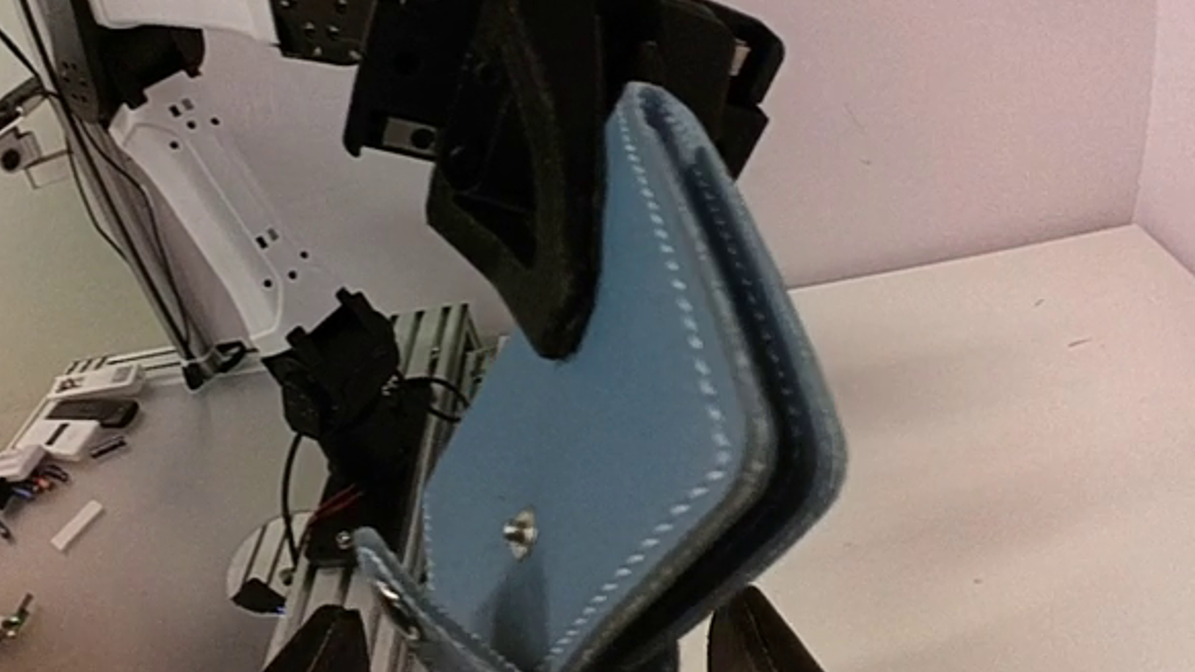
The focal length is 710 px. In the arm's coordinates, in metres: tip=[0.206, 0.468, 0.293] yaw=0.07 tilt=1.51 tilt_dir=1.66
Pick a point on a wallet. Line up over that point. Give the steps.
Wallet: at (617, 482)
Going straight down, the gripper lands at: (520, 639)
Offset right in the image ~ 0.019 m
Offset up in the image ~ -0.001 m
Image right, in the arm's axes = (cos(yaw), sin(yaw)) = (cos(0.07), sin(0.07)) = (0.998, 0.070)
Image up, in the arm's axes = (-sin(yaw), cos(yaw)) = (-0.070, 0.998)
Move = offset right * image right + offset up * image up = 0.019 * (0.998, 0.070) + (-0.001) * (-0.070, 0.998) = (0.019, 0.000) m
Goal = tip + move = (0.206, 0.468) + (0.019, 0.000) = (0.225, 0.468) m
Distance to move = sqrt(0.019**2 + 0.000**2) = 0.019 m
Lined up before the move (within 0.02 m)? 0.019 < 0.02, so yes
